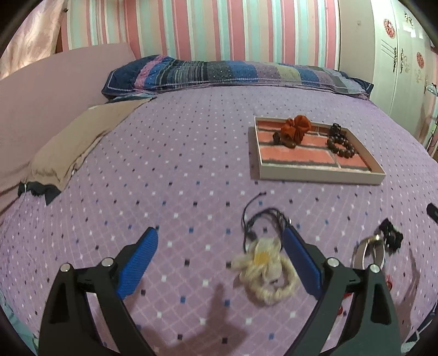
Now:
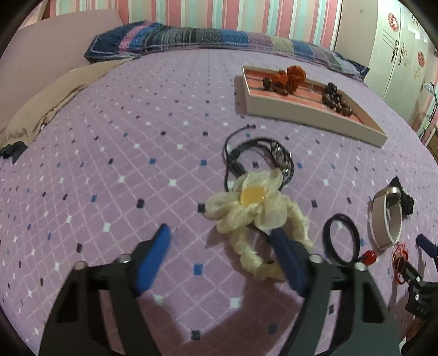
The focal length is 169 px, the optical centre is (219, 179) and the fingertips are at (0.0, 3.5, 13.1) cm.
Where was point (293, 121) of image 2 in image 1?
[298, 180]
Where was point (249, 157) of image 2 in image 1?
[261, 223]
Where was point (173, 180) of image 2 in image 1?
[208, 246]
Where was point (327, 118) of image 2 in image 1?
[327, 173]
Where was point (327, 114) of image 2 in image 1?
[327, 170]
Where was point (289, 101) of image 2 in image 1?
[294, 166]
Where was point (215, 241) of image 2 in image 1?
[238, 285]
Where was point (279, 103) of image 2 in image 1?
[286, 169]
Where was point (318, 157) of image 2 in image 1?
[315, 215]
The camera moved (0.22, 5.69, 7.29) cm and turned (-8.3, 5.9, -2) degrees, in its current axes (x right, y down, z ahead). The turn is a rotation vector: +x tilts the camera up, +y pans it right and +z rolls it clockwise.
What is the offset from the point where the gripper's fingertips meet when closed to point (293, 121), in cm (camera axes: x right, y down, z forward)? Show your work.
Match in image 1: (298, 180)
Lens distortion: too large to triangulate
Depth by eye ≈ 24.3 cm
Right of the camera ≈ 12.0 cm
Down from the camera ≈ -9.4 cm
From the fingertips = (right, down, depth) - fingertips = (12.0, -9.4, 24.3) - (0.0, 3.5, 13.1) = (12.0, -12.9, 11.2) cm
If I closed now, would that point be between the fingertips? no
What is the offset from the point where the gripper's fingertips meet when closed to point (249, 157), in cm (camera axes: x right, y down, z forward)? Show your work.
Match in image 1: (261, 223)
Lens distortion: too large to triangulate
Depth by eye ≈ 18.1 cm
Right of the camera ≈ 3.3 cm
Down from the camera ≈ -2.5 cm
From the fingertips = (right, down, depth) - fingertips = (3.3, -2.5, 18.1) - (0.0, 3.5, 13.1) = (3.3, -6.0, 5.0) cm
If I closed now, would that point be between the fingertips? no
